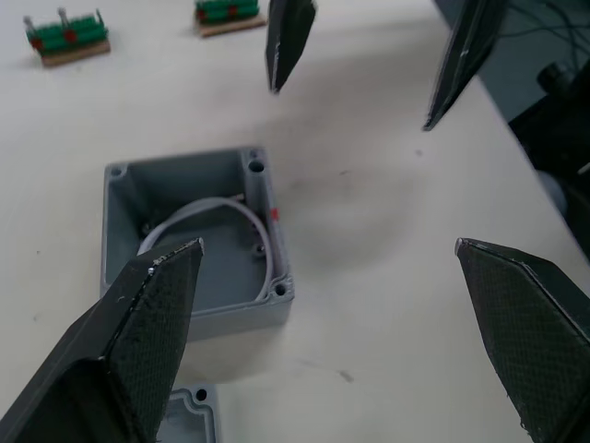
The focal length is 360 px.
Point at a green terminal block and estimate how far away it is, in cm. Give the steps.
Location: (78, 37)
Edges: (30, 43), (105, 25)
Size in the image = √((105 - 30)² + (43 - 25)²) = 77 px
Physical size ≈ 4.7 cm
Distance from the camera = focal length × physical size / size in the image = 360 × 4.7 / 77 = 22.0 cm
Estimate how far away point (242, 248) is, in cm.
18.4
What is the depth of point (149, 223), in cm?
18.9
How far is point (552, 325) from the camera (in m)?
0.06
